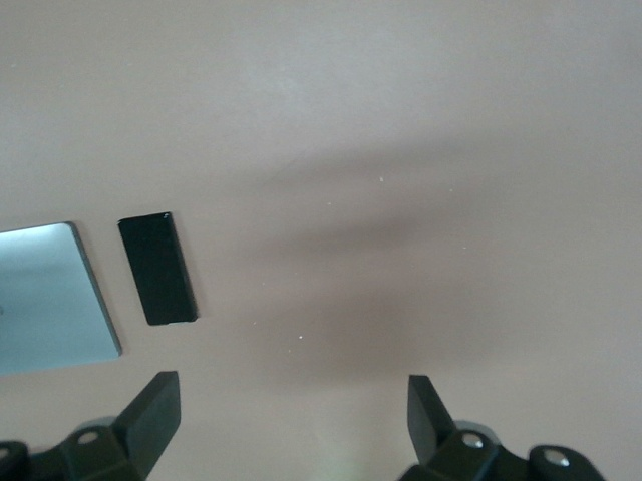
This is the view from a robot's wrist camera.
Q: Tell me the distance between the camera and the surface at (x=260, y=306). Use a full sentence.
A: Looking through the camera, the surface at (x=260, y=306) is about 54.8 centimetres away.
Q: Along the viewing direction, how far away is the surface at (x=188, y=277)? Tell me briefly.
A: The depth of the surface at (x=188, y=277) is 53.7 centimetres.
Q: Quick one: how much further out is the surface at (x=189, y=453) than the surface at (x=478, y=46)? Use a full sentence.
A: The range offset of the surface at (x=189, y=453) beyond the surface at (x=478, y=46) is 19.0 centimetres.
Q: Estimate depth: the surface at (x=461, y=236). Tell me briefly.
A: The depth of the surface at (x=461, y=236) is 51.0 centimetres.
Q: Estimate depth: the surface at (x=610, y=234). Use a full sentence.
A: The distance from the camera to the surface at (x=610, y=234) comes out to 50.4 centimetres.
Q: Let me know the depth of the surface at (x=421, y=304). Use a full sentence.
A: By my estimate, the surface at (x=421, y=304) is 54.0 centimetres from the camera.
